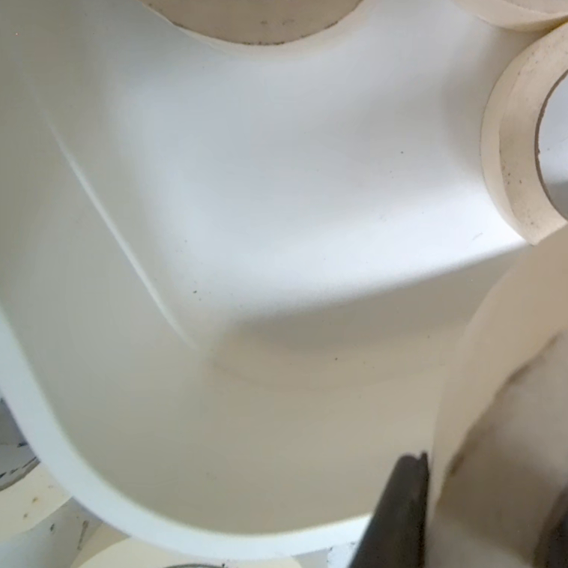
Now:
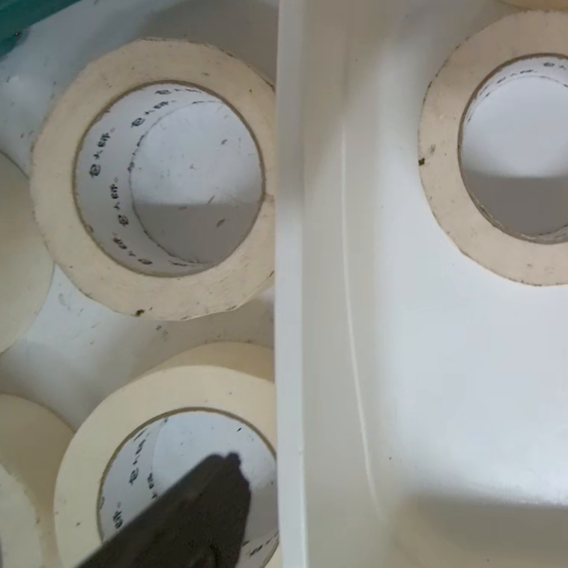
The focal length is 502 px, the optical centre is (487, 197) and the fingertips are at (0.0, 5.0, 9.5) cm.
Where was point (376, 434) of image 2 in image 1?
[163, 267]
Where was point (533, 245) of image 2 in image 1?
out of view
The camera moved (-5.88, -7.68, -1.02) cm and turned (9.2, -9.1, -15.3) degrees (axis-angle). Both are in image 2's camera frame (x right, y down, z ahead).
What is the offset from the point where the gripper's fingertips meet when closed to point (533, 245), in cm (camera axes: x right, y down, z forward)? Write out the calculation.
Match in image 1: out of view, so can't triangulate
Depth ≈ 22.7 cm
Right of the camera ≈ 2.1 cm
Down from the camera ≈ 2.0 cm
Offset = (right, down, depth) − fingertips = (2.1, 2.0, 22.7) − (0.0, 5.0, 9.5) = (2.1, -3.0, 13.2) cm
Between the fingers? no
